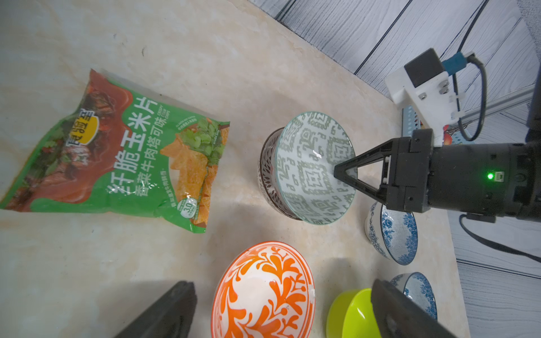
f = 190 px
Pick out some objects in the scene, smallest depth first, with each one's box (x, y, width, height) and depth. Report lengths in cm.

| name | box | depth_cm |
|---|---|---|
| green snack bag | [0, 70, 229, 163] | 16.3 |
| brown patterned bowl | [258, 127, 43, 93] | 20.3 |
| orange patterned bowl | [211, 241, 104, 97] | 23.0 |
| yellow-green cup | [326, 288, 55, 50] | 28.4 |
| blue floral bowl | [390, 272, 47, 48] | 34.4 |
| blue floral bowl | [365, 202, 53, 63] | 37.2 |

